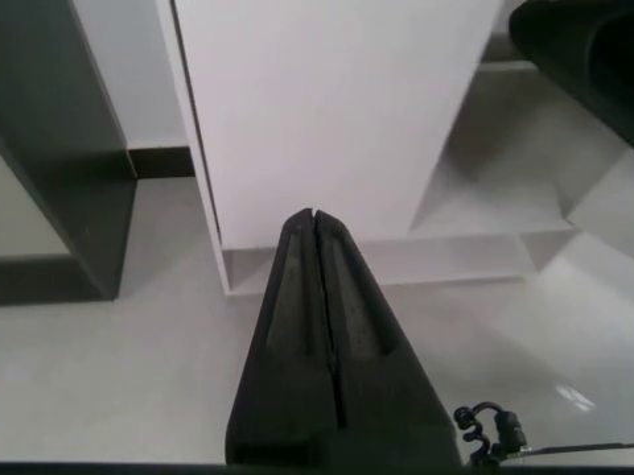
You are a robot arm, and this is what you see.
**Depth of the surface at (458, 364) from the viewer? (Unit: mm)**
524

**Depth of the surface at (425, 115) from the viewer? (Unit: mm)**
344

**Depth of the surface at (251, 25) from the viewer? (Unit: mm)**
266

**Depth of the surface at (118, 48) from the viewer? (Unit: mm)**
491

